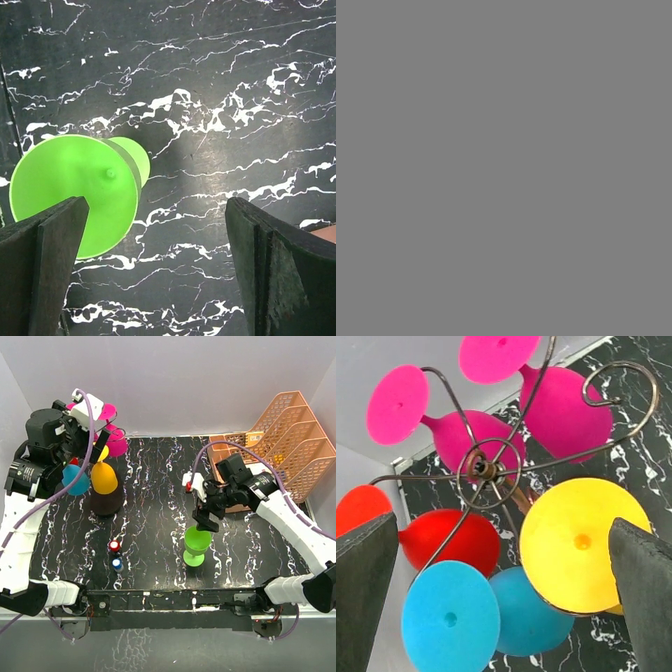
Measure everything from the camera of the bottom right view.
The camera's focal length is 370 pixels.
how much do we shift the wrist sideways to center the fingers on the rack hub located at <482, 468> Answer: 0.6 in left.
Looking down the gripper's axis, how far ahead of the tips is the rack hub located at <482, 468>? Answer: Approximately 3.8 in.
